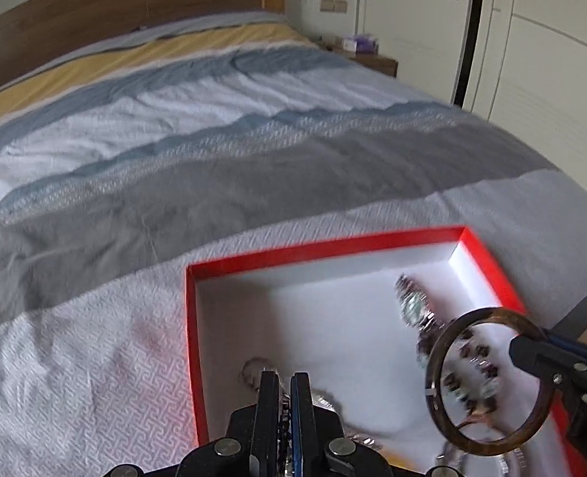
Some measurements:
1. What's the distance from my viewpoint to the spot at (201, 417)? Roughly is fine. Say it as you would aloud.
Fourteen centimetres.
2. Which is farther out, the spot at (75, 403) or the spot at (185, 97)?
The spot at (185, 97).
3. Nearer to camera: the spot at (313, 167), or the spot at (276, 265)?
The spot at (276, 265).
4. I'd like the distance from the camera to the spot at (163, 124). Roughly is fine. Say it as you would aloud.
Forty-eight centimetres.
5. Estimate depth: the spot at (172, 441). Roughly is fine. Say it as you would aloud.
Fifteen centimetres.
